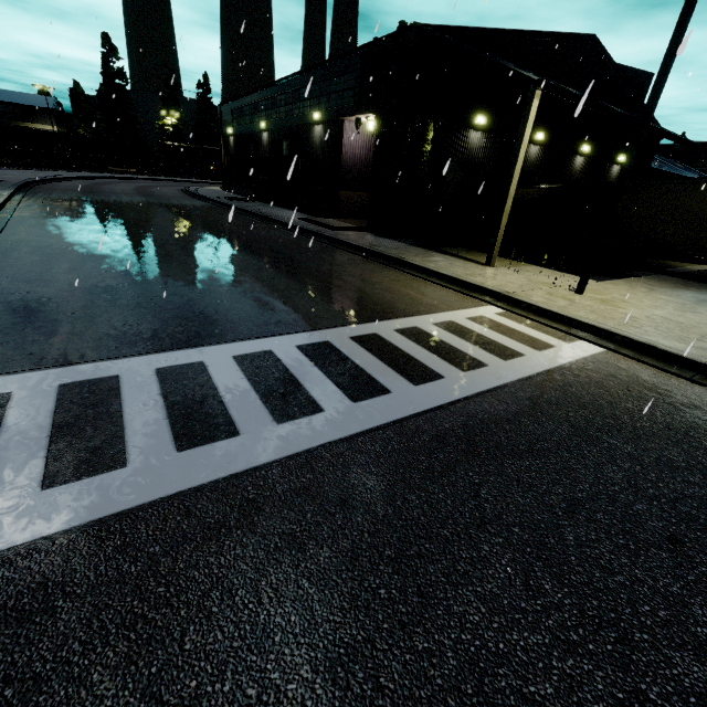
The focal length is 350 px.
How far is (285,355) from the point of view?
18.5 feet

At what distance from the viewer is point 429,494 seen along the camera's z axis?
336cm

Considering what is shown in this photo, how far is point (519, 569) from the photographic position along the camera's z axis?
277 centimetres

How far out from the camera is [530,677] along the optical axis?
2.15 meters

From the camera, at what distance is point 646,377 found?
620cm

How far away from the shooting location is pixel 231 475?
3.33 metres

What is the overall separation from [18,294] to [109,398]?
476cm

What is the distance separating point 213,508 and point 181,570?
0.53 meters

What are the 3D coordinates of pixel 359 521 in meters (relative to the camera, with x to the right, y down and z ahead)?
(0.05, 1.44, 3.01)

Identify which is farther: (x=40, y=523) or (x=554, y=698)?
(x=40, y=523)

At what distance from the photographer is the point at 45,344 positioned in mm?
5215

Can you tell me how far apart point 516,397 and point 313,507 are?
137 inches

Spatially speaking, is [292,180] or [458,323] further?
[292,180]

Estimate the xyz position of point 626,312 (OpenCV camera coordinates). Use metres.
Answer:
(6.94, -1.05, 8.98)

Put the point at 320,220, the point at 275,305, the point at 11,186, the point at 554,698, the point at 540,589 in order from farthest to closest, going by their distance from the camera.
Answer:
the point at 11,186 > the point at 320,220 > the point at 275,305 > the point at 540,589 > the point at 554,698

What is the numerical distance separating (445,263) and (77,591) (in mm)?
12352

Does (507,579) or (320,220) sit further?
(320,220)

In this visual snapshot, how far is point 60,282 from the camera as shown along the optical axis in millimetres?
7707

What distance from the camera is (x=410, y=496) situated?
3312mm

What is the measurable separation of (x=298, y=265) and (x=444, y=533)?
964 centimetres

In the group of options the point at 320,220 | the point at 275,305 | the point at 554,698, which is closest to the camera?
the point at 554,698

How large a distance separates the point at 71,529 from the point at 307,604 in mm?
1912

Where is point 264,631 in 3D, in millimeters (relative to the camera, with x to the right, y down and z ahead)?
(-562, 1755, 2232)
